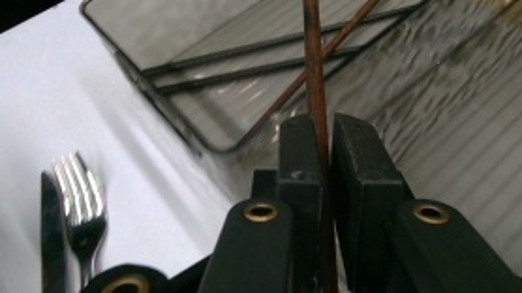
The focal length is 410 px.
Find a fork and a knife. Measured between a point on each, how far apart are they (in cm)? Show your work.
Fork: pixel (81, 188), depth ≈ 26.0 cm
Knife: pixel (53, 248), depth ≈ 23.5 cm
Offset across the image ≈ 3.1 cm
Depth offset = 26.0 − 23.5 = 2.5 cm
Total distance = √(offset across the image² + depth offset²) = √(3.1² + 2.5²) = 4.0 cm
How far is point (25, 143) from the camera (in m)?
0.290
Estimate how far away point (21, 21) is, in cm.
40.3
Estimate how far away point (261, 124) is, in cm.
17.9
